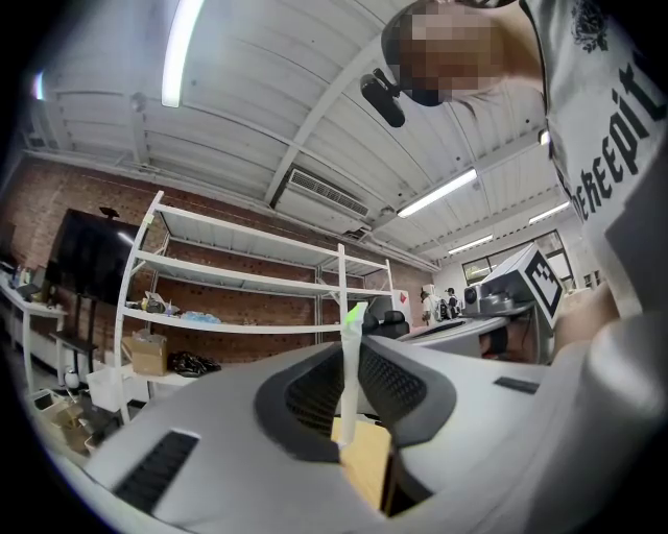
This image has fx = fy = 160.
### Which one is less deep in the scene, the brick wall at (242, 307) or the spot at pixel (352, 130)?
spot at pixel (352, 130)

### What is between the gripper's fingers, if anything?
A whitish strip with a green tip

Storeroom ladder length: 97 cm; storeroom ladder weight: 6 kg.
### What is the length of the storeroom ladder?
The storeroom ladder is 97 cm long.

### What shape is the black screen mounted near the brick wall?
Rectangular

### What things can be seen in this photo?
There is a white shelving unit, a brick wall, a black screen, a cardboard box, ceiling lights, an air conditioning unit, a person in a printed shirt and a black gripper.

